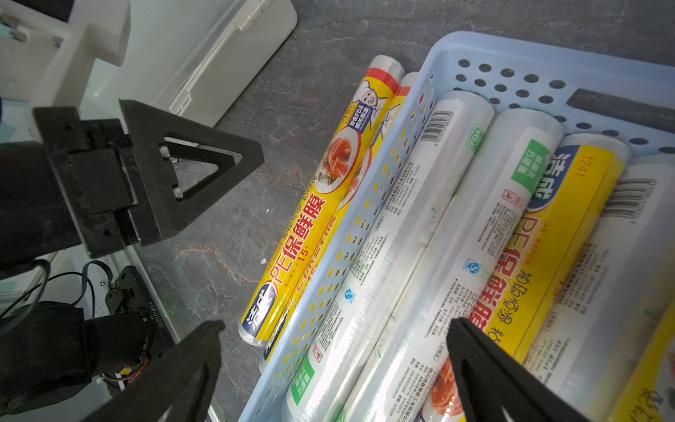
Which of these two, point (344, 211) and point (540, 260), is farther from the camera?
point (344, 211)

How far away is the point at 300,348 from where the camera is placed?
0.202 m

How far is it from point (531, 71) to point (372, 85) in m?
0.127

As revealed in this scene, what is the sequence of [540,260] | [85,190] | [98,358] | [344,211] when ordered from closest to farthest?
1. [85,190]
2. [540,260]
3. [344,211]
4. [98,358]

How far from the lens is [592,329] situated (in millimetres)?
145

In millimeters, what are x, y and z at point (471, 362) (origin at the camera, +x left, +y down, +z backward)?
(-45, 48, -76)

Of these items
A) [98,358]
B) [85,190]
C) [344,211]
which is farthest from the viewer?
[98,358]

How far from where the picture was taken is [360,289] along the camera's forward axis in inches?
7.78

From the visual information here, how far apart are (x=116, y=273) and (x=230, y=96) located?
33.0cm

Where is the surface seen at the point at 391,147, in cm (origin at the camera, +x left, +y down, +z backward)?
(-4.6, -4.2, -18.4)

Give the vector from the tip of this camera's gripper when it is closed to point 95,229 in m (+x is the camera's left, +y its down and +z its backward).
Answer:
(0.110, -0.040, -0.013)

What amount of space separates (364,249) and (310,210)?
0.222ft

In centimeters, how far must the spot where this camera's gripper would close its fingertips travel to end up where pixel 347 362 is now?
12.0

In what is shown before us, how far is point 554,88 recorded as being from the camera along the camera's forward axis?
161 mm

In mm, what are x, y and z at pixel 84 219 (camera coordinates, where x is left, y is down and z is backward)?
(111, 6, -106)

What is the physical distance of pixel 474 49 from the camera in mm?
169

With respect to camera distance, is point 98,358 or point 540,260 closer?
point 540,260

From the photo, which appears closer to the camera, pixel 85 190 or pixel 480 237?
pixel 85 190

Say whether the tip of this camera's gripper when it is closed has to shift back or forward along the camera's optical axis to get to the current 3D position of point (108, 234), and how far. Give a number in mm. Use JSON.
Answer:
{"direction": "forward", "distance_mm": 18}

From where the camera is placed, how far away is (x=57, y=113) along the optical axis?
0.339 ft

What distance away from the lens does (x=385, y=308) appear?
0.196m

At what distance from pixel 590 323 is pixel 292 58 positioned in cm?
39.3

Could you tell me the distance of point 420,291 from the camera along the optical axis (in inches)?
7.20

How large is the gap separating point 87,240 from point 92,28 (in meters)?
0.109

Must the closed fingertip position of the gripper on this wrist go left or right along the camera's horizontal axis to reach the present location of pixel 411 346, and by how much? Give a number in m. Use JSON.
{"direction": "right", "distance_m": 0.059}

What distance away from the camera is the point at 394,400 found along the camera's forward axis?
0.173m

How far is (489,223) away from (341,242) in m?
0.110
